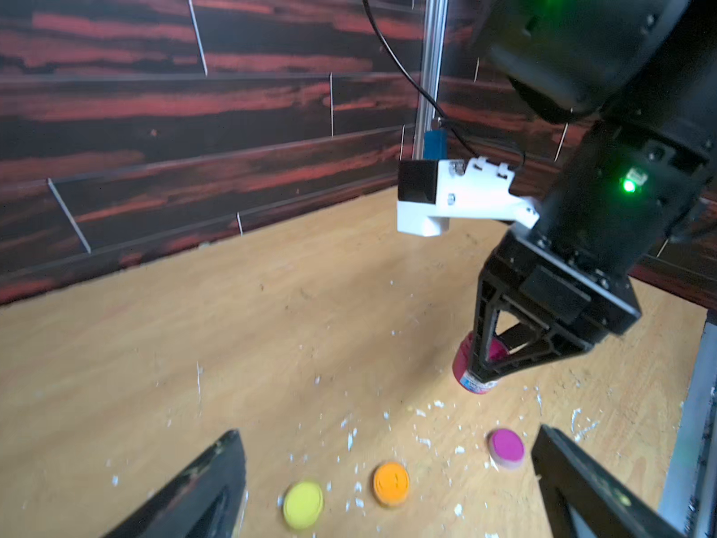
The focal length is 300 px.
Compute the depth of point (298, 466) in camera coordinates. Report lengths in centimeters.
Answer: approximately 28.6 cm
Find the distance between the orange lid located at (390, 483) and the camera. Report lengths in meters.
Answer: approximately 0.263 m
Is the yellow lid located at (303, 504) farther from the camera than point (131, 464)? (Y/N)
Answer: N
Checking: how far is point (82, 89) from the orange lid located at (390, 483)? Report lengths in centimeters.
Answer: approximately 56.6 cm
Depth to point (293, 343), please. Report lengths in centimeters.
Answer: approximately 40.3 cm
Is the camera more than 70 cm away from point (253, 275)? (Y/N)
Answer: N
